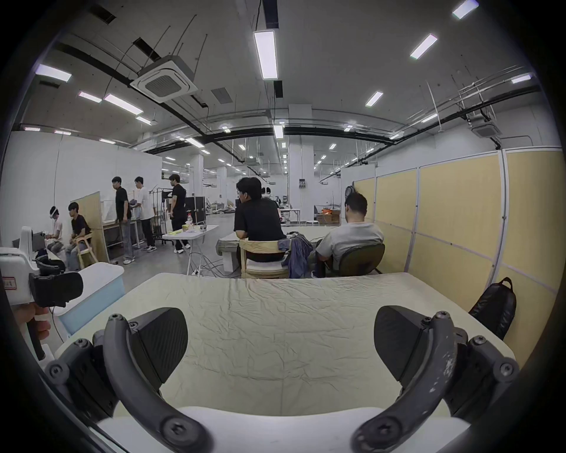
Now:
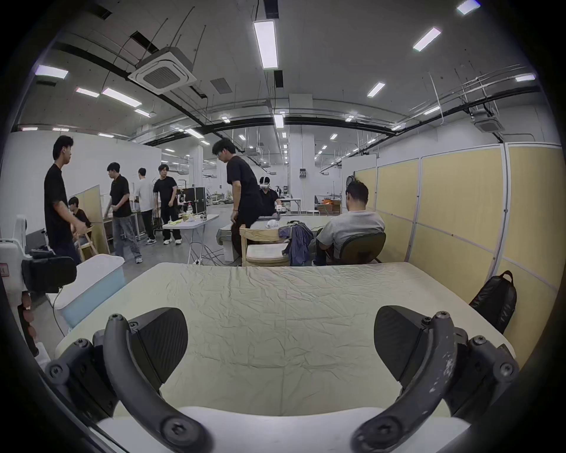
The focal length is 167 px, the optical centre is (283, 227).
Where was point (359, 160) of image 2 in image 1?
[358, 169]
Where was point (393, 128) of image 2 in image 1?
[391, 137]
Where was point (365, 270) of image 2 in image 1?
[364, 281]
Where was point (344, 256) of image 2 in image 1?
[343, 267]
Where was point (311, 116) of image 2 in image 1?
[310, 127]
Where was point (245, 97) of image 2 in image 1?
[245, 107]
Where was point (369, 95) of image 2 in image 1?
[367, 104]
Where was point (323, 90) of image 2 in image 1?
[322, 100]
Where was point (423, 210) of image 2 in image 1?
[421, 220]
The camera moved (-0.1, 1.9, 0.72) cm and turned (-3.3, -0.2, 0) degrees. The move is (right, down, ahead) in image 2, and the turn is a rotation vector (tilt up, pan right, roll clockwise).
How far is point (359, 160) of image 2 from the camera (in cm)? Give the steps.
Match in image 1: (358, 169)
Lens distortion: too large to triangulate
Depth by eye: about 310.6 cm
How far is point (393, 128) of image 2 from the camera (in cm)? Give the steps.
Match in image 1: (391, 137)
Lens distortion: too large to triangulate
Depth by eye: about 539.7 cm
